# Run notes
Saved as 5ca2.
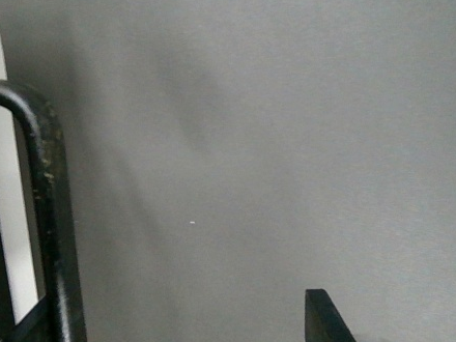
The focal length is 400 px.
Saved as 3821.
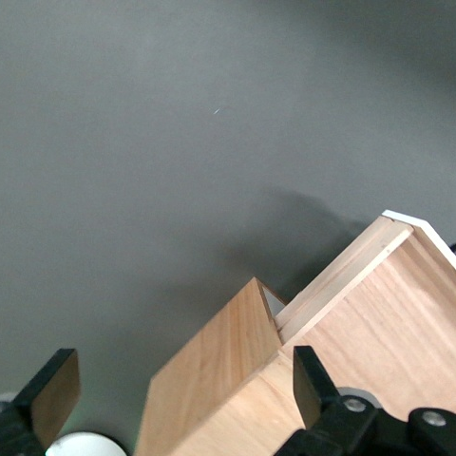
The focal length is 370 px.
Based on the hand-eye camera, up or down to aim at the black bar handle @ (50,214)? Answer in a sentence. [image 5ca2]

Shift up, then it points at the black bar handle @ (50,214).

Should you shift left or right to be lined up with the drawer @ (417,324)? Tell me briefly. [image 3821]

Right, that's it.

